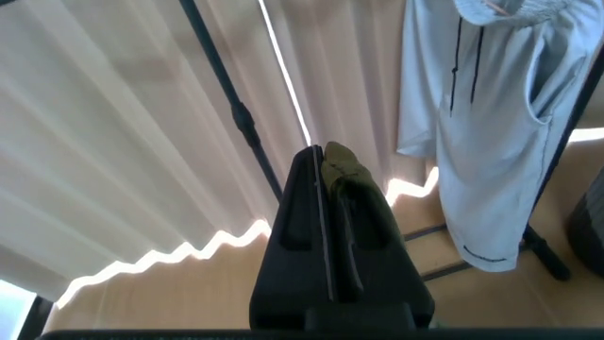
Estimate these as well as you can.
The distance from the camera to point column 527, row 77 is 14.8 inches.
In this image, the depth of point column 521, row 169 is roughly 18.9 inches.
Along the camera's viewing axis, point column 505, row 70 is 17.0 inches out.
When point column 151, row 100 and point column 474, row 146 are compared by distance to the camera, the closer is point column 474, row 146.
